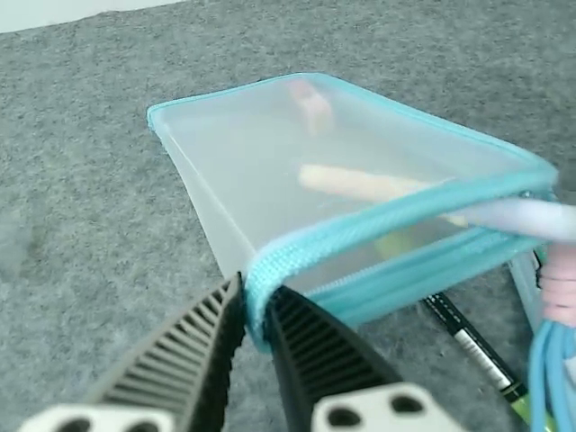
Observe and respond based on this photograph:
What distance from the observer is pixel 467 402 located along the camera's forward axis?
17.9 cm

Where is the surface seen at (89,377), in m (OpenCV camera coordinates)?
(-0.094, 0.077, 0.195)

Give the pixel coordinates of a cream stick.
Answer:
(360,185)

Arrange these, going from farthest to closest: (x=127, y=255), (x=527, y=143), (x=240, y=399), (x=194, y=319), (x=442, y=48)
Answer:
1. (x=442, y=48)
2. (x=527, y=143)
3. (x=127, y=255)
4. (x=240, y=399)
5. (x=194, y=319)

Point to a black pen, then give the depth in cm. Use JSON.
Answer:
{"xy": [468, 346], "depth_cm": 18.9}

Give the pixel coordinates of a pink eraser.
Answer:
(310,102)

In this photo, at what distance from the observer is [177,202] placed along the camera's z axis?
249mm

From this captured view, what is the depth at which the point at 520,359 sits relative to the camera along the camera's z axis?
188mm

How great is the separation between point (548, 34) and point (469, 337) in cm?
26.3

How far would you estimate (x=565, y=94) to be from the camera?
10.94 inches

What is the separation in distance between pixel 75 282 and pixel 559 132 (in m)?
0.306

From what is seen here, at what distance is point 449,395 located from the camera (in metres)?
0.181

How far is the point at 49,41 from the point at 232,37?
0.530 ft

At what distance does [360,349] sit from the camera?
94mm

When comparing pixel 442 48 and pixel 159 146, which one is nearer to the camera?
pixel 159 146

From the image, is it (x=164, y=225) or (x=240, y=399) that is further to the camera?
(x=164, y=225)

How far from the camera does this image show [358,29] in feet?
1.101

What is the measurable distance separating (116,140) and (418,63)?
0.227 metres

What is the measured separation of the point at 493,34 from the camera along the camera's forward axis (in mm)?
319

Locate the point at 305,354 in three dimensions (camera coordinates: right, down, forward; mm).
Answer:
(4, 32, 94)
